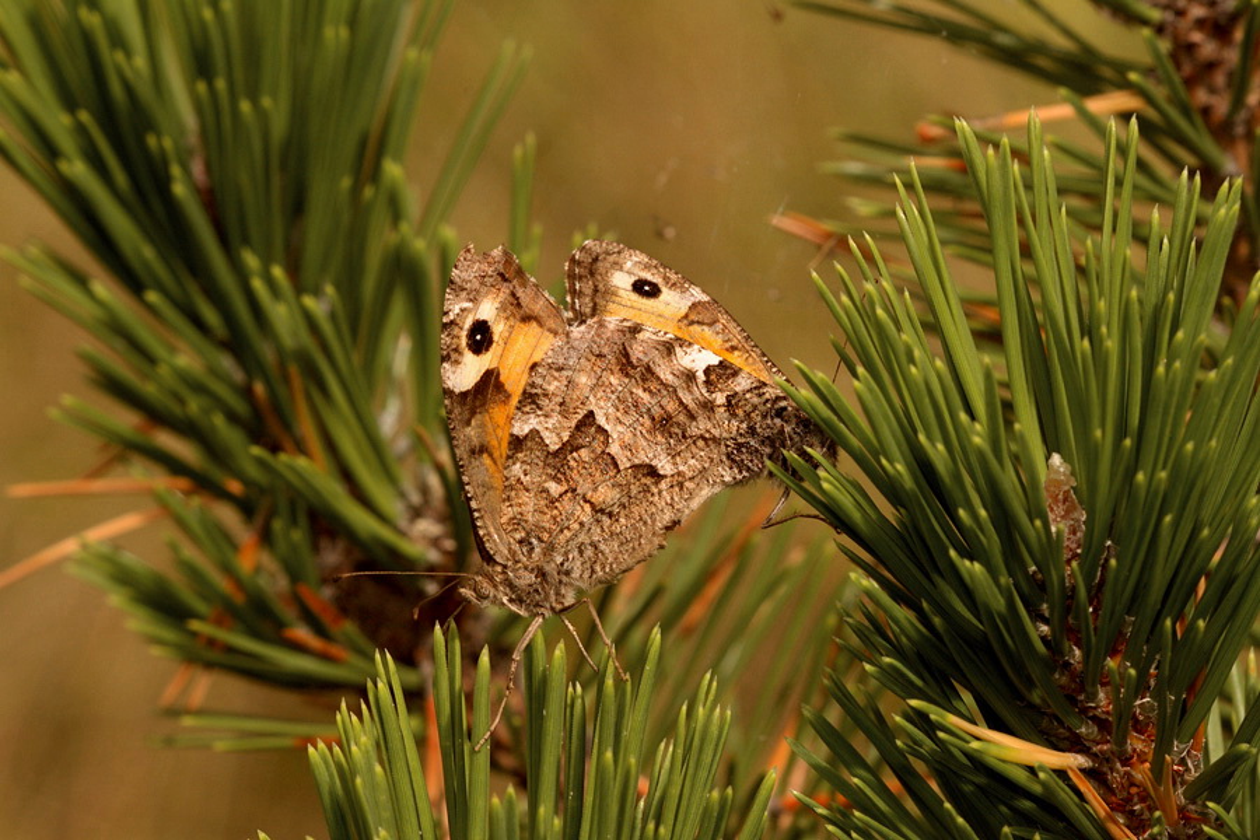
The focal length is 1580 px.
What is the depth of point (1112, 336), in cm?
11.6
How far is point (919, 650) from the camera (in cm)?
12.3
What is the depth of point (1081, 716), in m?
0.120
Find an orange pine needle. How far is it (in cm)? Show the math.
Pixel: (1043, 114)
Edge pixels: (917, 133), (1144, 100)
Span in the image = √((1144 − 917)² + (133 − 100)²) = 229 px
Real span ≈ 2.4 cm
Distance from the camera = focal length × real span / span in the image = 1580 × 2.4 / 229 = 16.6 cm
